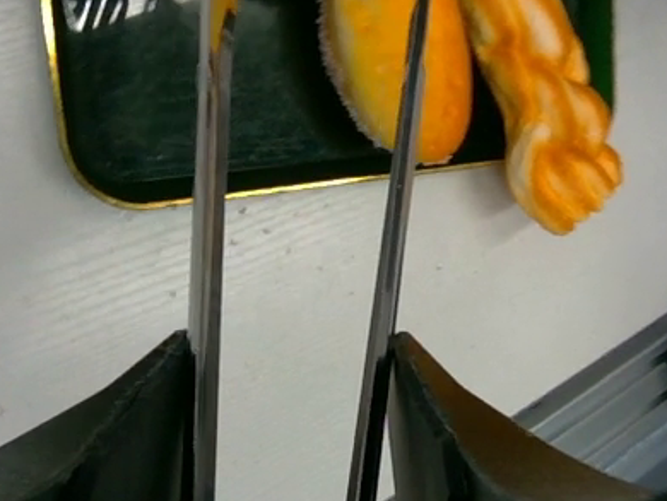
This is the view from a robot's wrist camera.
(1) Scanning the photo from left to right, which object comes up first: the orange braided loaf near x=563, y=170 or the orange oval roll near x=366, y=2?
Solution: The orange oval roll.
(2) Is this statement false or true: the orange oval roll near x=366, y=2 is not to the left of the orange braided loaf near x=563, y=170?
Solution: False.
